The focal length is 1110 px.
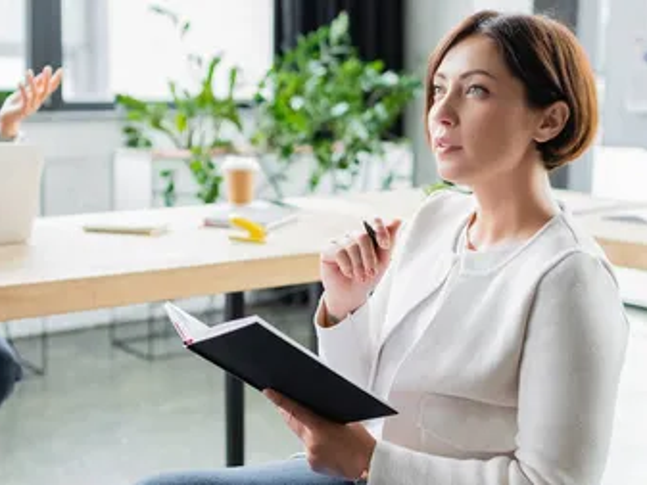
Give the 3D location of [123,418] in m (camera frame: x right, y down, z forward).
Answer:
(-0.59, 0.52, 3.26)

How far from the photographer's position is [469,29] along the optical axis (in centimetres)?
127

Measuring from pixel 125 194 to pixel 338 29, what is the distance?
1.08 m

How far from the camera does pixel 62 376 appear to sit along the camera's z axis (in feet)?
12.3

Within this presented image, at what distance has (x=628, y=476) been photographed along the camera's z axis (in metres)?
2.80

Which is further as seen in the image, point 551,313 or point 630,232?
point 630,232

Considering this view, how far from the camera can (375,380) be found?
1.34 m

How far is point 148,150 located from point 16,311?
2.62m

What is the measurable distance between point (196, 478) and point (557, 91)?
607 millimetres

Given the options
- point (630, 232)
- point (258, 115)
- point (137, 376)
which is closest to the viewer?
point (630, 232)

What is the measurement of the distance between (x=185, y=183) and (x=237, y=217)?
2.19 m

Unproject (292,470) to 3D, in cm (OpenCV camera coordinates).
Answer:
(-4, 28, 136)

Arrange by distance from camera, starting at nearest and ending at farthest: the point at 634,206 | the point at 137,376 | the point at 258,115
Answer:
the point at 634,206 < the point at 137,376 < the point at 258,115

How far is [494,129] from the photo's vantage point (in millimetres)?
1239

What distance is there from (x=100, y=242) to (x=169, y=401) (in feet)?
4.68

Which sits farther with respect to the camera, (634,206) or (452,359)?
(634,206)

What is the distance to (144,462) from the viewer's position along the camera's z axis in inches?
113

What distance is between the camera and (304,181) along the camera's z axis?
4.69 m

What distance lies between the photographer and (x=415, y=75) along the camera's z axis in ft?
17.0

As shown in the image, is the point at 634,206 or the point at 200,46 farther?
the point at 200,46

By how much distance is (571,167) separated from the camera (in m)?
5.11

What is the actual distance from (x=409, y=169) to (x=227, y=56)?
980 mm

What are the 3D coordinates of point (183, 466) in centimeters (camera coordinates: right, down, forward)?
(-36, 58, 285)
